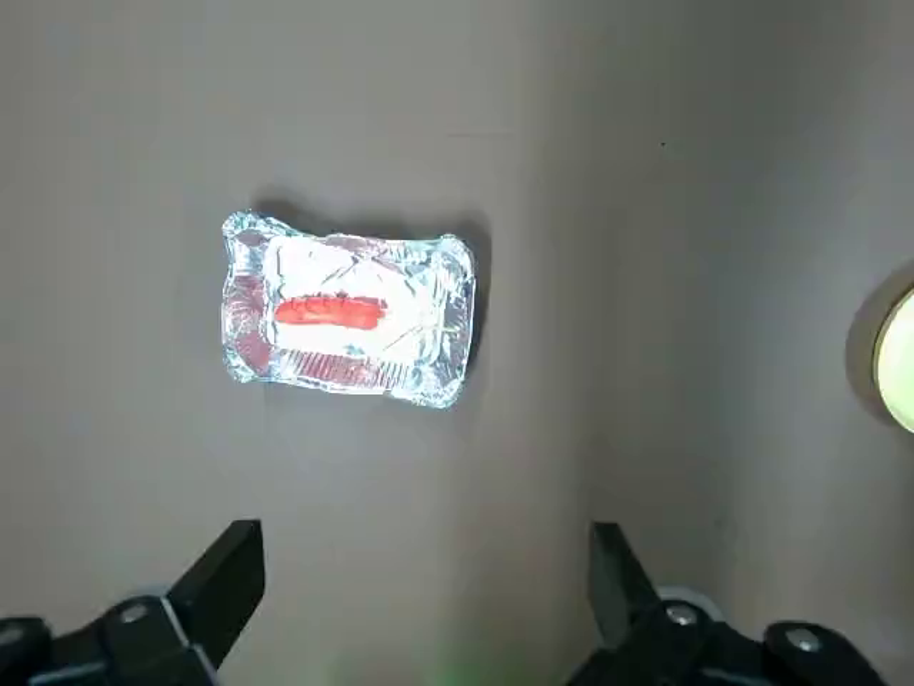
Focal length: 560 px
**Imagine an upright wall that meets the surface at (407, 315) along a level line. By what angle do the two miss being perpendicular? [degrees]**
3 degrees

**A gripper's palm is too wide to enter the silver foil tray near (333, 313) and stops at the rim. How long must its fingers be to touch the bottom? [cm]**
3 centimeters

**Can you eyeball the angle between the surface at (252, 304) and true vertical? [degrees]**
33 degrees

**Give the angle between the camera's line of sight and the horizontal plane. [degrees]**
77 degrees

